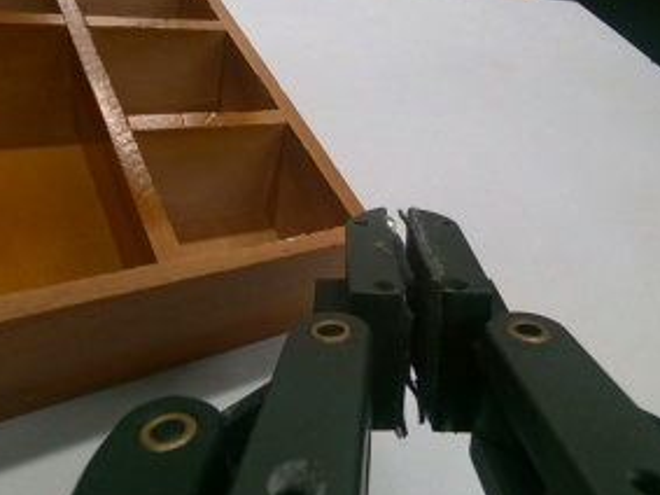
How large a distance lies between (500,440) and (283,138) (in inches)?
5.76

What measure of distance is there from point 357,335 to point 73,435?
118mm

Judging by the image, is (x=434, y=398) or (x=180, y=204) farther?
(x=180, y=204)

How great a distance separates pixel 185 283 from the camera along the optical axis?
0.440ft

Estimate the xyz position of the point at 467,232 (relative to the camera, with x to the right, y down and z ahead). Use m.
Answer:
(0.071, -0.008, 0.258)

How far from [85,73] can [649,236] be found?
31.1 centimetres

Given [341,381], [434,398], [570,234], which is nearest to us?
[341,381]

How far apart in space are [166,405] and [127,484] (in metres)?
0.011

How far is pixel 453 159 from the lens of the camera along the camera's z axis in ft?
0.981

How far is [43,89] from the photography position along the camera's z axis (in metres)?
0.205

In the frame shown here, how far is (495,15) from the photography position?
19.24 inches

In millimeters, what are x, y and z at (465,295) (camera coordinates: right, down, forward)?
(21, 7, 77)

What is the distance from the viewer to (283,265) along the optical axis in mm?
150

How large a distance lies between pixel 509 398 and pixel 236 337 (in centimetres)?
12.2

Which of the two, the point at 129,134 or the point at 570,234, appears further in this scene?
the point at 570,234

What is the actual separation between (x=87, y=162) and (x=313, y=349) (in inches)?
7.23

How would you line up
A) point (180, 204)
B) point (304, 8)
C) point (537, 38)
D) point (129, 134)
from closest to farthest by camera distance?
point (129, 134)
point (180, 204)
point (304, 8)
point (537, 38)

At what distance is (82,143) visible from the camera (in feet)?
0.705

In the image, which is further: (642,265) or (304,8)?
(304,8)

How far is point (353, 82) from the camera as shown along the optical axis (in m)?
0.326

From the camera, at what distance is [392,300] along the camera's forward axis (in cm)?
7.9

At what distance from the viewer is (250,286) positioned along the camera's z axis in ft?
0.494

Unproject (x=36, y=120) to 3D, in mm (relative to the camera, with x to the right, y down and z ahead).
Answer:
(-122, -53, 212)
